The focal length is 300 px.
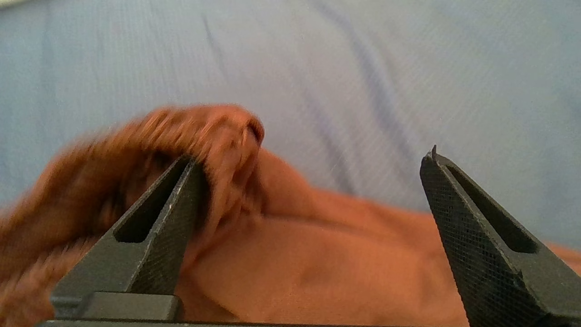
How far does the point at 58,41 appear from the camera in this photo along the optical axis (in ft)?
1.18

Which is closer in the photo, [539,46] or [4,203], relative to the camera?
[4,203]

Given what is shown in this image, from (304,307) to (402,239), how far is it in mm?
103

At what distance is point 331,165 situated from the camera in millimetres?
306

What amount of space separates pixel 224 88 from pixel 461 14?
1.224 feet

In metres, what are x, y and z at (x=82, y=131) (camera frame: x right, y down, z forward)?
(-0.219, -0.039, 0.306)

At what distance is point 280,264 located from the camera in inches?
8.45

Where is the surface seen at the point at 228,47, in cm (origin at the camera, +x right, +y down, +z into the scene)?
(-8.0, -15.5, 38.0)

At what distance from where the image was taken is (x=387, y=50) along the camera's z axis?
39.2cm

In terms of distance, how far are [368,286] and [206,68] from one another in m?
0.30

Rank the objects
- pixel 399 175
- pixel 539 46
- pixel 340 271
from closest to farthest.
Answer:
pixel 340 271
pixel 399 175
pixel 539 46

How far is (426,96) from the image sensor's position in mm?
359

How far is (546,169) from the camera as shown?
311 mm

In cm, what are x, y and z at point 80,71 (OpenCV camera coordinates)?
(-24.8, -11.4, 34.3)

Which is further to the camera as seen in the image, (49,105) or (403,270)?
(49,105)

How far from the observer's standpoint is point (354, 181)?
0.976 feet

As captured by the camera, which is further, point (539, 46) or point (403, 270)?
point (539, 46)

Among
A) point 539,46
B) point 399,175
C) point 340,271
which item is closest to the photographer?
point 340,271

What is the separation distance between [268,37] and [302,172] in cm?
20.5

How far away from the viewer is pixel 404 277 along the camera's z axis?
227 mm

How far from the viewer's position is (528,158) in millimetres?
318

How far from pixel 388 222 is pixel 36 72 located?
0.42 metres

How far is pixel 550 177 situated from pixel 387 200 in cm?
18.2
